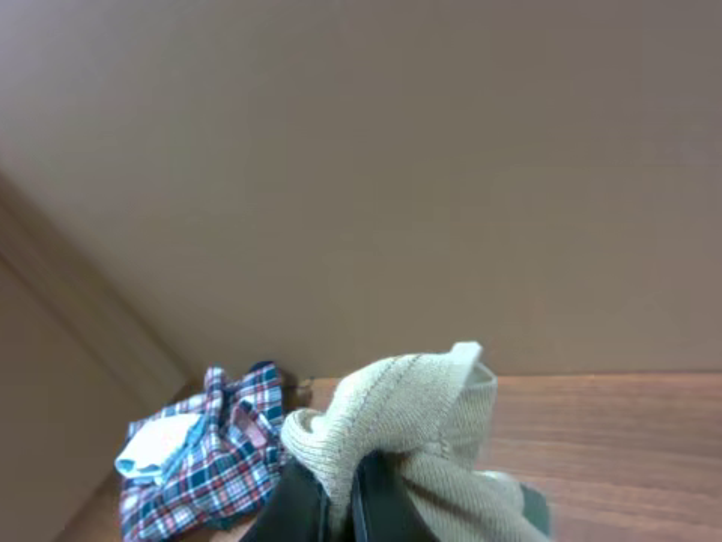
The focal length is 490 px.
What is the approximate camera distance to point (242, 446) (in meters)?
0.679

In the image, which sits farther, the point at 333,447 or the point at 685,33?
the point at 685,33

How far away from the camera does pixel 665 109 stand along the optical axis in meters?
0.366

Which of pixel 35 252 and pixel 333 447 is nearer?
pixel 333 447

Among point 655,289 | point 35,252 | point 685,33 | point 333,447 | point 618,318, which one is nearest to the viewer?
point 333,447

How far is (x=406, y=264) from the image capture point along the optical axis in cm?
57.9

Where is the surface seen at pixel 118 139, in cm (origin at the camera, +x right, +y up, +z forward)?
(-32.9, 17.8, 64.9)

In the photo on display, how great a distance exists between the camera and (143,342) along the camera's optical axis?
100.5cm

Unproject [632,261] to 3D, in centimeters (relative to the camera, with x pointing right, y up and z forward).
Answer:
(25.3, 0.9, 45.8)

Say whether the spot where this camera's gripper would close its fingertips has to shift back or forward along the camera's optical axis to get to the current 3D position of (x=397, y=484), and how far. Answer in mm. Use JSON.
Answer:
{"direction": "back", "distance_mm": 26}

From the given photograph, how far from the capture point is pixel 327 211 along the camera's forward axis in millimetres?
577

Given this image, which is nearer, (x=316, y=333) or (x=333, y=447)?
(x=333, y=447)

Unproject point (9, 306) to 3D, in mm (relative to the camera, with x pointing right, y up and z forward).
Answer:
(-633, -64, 856)

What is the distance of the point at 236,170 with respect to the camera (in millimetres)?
596

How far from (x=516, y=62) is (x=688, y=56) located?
11.4cm

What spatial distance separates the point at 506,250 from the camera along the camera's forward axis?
0.509 meters

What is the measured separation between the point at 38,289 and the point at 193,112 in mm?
566

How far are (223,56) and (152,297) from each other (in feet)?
1.809

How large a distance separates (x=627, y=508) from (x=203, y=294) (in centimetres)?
66.0

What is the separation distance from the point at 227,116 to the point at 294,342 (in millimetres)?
390

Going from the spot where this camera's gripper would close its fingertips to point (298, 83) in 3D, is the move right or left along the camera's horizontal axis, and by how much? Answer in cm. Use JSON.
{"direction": "left", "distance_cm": 5.9}

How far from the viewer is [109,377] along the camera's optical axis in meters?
0.957

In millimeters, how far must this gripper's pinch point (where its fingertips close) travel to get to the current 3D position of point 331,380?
737

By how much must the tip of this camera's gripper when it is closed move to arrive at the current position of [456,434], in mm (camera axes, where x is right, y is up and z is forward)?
(22, 2, 3)

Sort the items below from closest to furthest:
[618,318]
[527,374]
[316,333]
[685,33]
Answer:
1. [685,33]
2. [618,318]
3. [527,374]
4. [316,333]

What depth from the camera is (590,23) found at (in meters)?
0.350

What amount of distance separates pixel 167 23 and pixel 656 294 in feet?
1.825
